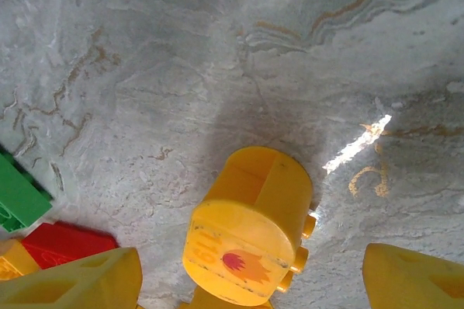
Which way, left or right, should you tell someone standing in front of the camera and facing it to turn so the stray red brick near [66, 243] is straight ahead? right
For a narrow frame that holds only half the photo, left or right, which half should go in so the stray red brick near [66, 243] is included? left
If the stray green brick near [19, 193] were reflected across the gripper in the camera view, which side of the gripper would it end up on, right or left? right
